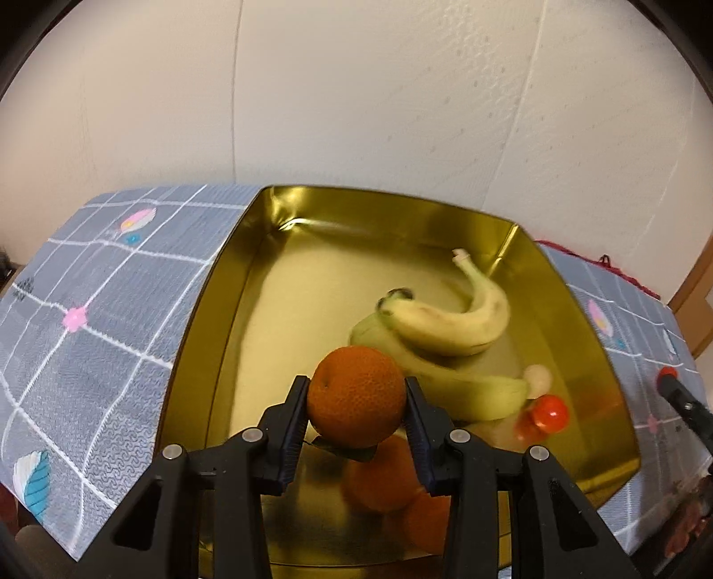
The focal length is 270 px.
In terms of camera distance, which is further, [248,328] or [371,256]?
[371,256]

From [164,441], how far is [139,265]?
0.700ft

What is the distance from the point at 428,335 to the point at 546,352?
0.460ft

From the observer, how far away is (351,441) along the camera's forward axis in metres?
0.09

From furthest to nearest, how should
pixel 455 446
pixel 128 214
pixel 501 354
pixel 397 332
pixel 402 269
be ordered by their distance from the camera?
pixel 128 214 > pixel 402 269 > pixel 501 354 > pixel 397 332 > pixel 455 446

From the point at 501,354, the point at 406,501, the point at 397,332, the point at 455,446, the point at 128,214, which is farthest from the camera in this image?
the point at 128,214

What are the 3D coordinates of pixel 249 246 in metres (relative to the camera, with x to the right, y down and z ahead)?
(-0.087, -0.053, 0.213)

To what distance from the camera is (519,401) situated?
0.481 feet

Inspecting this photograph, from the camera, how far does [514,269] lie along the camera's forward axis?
0.27m

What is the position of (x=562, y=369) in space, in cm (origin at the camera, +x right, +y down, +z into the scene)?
(18.7, 5.3, 19.0)

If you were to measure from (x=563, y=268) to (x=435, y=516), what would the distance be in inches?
15.71

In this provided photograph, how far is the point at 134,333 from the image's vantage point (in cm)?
16.3

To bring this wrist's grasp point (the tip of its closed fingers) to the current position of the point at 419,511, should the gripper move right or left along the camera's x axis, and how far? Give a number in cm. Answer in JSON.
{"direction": "right", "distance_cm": 2.9}

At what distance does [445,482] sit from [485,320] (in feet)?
0.46

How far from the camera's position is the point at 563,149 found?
10.55 inches

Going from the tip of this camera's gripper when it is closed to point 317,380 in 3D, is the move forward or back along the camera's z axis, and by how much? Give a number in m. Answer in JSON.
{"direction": "back", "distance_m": 0.027}

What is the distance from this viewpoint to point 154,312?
0.18m

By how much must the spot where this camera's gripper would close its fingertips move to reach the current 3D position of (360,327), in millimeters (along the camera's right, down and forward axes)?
(4, -24, 40)

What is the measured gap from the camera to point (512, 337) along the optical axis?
0.21 m

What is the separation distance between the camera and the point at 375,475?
0.358 feet

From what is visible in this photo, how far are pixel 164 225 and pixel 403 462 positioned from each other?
339 mm

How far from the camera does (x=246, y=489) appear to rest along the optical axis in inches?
2.10

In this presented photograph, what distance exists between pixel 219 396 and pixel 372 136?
1.164 feet

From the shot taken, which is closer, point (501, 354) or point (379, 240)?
point (501, 354)

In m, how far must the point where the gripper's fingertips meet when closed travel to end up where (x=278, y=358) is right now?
0.06

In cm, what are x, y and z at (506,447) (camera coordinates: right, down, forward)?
(10.2, 9.1, 14.5)

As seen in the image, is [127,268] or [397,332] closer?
[397,332]
